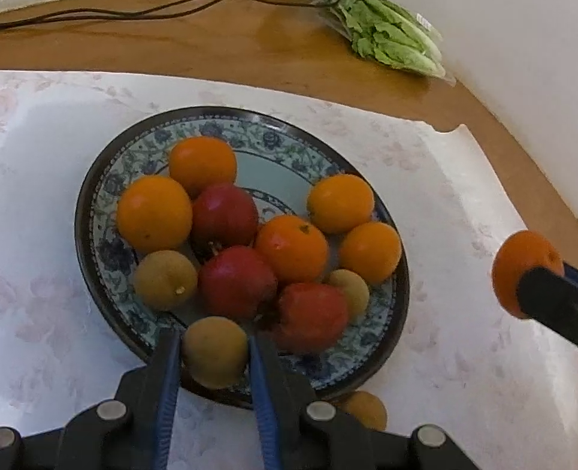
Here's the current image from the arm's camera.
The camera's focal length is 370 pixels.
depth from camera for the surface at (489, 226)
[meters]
It's 0.314m away.
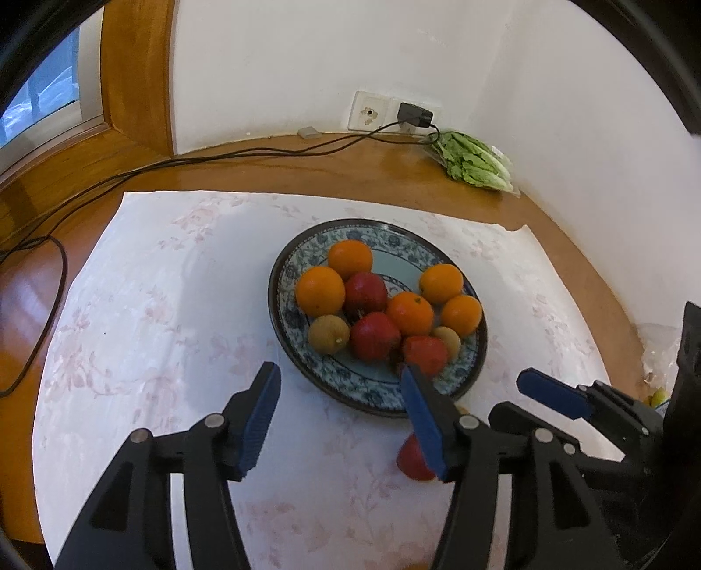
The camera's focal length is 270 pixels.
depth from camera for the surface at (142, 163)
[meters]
It's 0.278m away.
